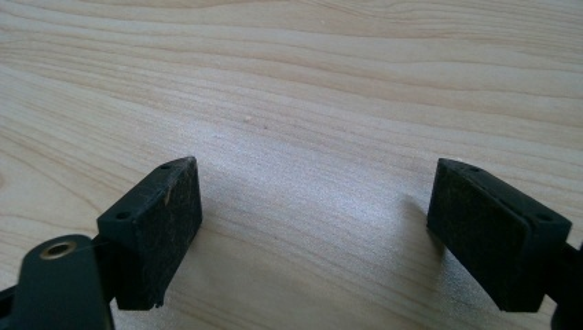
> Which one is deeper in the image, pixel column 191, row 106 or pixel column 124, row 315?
pixel column 191, row 106
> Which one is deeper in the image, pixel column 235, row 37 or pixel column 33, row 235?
pixel column 235, row 37
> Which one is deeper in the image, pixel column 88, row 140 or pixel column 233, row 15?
pixel column 233, row 15
